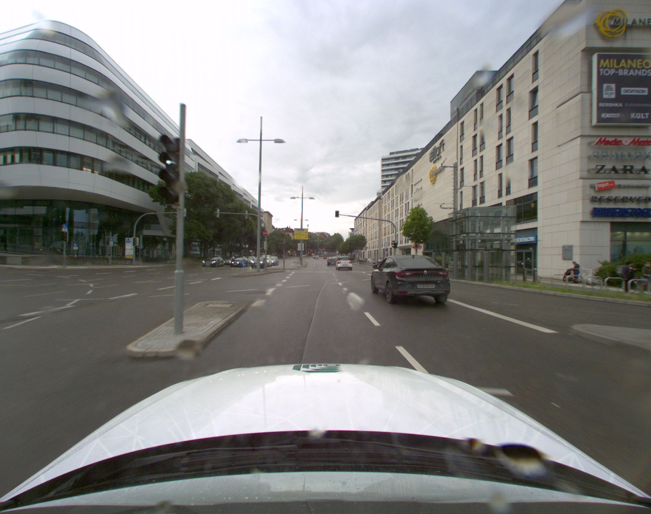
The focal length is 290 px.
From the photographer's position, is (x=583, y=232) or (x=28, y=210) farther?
(x=28, y=210)

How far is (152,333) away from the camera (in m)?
5.59

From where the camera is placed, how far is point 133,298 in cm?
1112

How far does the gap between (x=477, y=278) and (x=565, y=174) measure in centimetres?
1393

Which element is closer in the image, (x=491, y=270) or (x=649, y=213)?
(x=491, y=270)

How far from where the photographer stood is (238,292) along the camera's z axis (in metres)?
12.6

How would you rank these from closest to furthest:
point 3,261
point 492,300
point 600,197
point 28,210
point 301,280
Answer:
point 492,300 < point 301,280 < point 600,197 < point 3,261 < point 28,210

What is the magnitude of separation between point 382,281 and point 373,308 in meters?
1.79

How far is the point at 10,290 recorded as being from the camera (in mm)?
12281

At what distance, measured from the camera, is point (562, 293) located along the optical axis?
11.8 m

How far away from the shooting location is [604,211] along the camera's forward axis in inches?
887

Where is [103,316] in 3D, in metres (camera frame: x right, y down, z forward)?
(-6.10, 1.61, 7.70)

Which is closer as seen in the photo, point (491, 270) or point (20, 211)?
point (491, 270)

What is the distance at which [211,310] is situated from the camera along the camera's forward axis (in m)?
7.92

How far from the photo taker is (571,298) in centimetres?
1110

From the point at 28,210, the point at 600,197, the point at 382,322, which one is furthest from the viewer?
the point at 28,210

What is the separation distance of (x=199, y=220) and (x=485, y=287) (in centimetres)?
4381

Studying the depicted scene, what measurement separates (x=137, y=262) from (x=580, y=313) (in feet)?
142

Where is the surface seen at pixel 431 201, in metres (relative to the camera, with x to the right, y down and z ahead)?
(18.61, -9.80, 52.74)

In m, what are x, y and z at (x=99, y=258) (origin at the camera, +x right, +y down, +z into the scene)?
(-24.91, 0.17, 30.79)

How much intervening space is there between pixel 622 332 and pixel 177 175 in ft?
27.8

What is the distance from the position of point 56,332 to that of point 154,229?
53.7m

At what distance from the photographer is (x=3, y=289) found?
1246 centimetres
